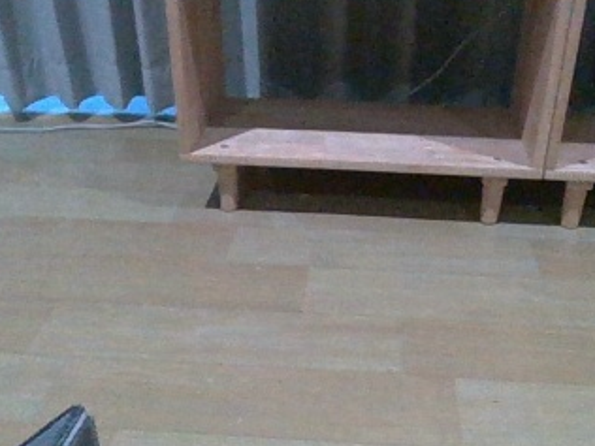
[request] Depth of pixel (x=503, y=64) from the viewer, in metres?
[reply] 1.5m
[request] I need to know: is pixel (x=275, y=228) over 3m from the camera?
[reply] no
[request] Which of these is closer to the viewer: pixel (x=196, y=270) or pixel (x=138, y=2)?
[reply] pixel (x=196, y=270)
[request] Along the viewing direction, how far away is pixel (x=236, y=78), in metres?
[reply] 1.6m
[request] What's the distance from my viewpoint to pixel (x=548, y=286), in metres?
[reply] 1.1m
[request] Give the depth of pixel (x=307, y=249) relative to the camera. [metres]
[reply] 1.2m
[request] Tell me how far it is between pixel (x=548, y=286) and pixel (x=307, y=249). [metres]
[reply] 0.4m
